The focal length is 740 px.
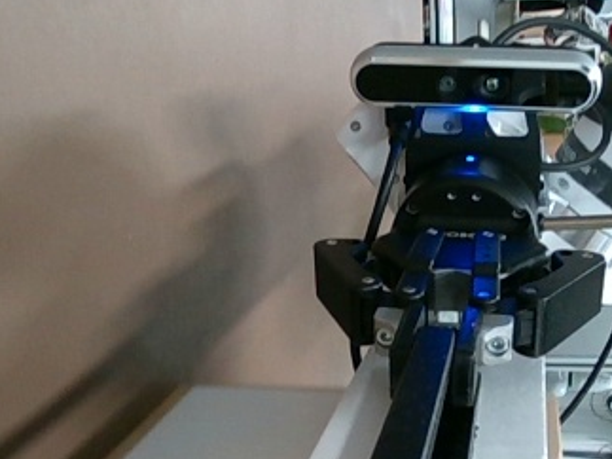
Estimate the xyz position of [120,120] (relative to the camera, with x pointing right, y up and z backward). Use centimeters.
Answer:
(-8.6, 5.1, -36.7)

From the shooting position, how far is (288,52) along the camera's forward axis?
1.995 feet

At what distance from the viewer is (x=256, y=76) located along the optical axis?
1.762 feet

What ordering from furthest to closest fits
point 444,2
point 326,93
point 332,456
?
1. point 444,2
2. point 326,93
3. point 332,456

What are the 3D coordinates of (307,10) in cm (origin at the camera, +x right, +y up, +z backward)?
(0.4, 18.8, -65.5)

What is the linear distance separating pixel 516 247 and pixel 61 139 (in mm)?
197

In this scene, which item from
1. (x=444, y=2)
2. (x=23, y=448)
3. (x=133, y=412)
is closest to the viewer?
(x=23, y=448)

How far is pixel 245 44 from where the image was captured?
51.8 cm

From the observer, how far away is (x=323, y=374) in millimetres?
691

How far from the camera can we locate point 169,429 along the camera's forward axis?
0.362m

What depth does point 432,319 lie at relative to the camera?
0.283 meters

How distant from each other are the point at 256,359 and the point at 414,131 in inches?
9.64

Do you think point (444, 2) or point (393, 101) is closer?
point (393, 101)

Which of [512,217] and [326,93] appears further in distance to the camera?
[326,93]

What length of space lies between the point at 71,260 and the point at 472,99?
0.184 meters

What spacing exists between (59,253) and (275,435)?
0.407ft

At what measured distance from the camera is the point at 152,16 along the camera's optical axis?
15.59 inches

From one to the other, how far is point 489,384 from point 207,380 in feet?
0.761

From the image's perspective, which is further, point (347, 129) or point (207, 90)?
point (207, 90)

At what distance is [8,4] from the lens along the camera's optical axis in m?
0.294

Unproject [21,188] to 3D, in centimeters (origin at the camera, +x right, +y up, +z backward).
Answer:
(-10.7, 1.5, -29.9)

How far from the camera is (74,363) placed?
0.328 m

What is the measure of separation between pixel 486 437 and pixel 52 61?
8.89 inches
